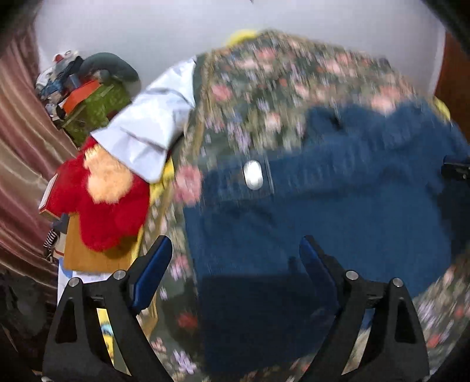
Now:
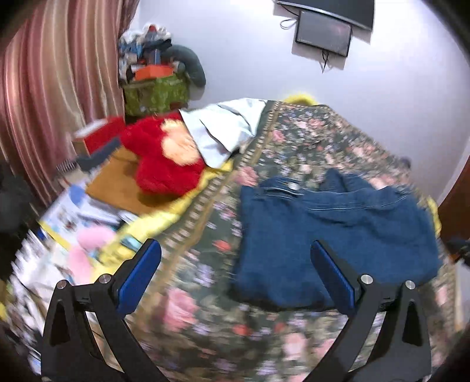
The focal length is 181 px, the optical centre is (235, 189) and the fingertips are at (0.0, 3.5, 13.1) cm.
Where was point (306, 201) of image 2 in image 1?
[286, 182]
